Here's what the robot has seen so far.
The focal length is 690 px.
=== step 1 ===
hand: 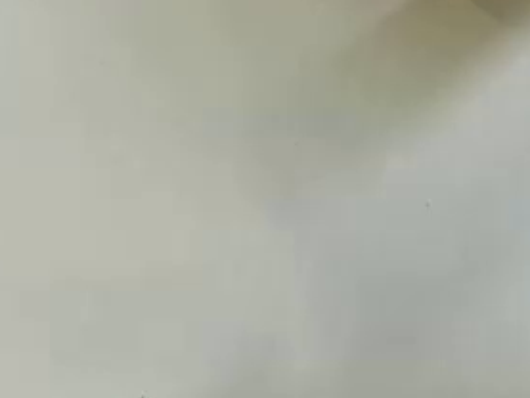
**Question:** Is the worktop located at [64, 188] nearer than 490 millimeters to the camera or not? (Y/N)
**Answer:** Y

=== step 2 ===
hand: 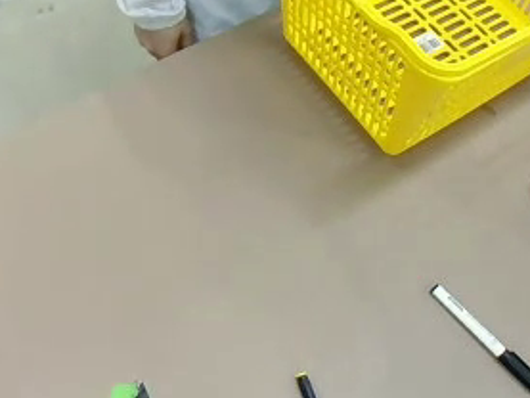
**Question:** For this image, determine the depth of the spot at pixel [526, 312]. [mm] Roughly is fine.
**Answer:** 622

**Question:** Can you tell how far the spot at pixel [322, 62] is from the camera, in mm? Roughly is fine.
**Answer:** 683

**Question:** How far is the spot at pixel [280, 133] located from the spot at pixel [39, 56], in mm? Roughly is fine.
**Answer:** 1328

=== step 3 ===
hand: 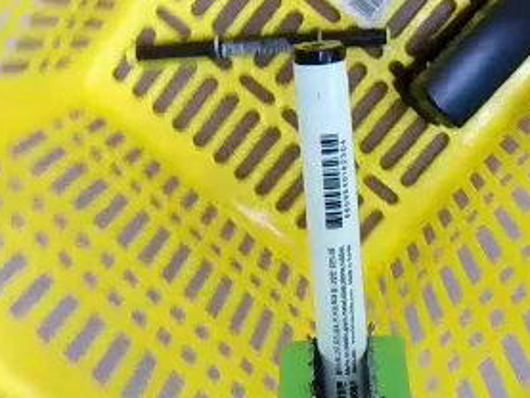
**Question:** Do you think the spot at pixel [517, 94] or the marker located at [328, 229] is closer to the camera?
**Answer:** marker located at [328, 229]

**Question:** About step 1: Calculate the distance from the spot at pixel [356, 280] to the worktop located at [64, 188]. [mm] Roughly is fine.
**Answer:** 126

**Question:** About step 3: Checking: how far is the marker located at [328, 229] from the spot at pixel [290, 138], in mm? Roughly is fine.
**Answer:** 228

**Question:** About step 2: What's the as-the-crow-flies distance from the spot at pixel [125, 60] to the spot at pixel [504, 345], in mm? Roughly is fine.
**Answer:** 1461

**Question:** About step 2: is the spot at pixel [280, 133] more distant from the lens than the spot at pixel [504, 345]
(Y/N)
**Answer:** Y

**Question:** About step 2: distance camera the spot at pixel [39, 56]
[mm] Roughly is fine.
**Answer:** 1810

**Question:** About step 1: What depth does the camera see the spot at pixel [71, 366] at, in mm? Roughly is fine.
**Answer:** 271

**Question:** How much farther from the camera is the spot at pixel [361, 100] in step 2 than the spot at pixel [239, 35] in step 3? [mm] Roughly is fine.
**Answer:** 320

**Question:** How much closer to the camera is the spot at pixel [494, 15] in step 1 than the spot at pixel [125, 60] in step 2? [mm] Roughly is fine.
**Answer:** 1587

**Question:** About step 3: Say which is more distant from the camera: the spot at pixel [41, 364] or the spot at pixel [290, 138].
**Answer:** spot at pixel [290, 138]

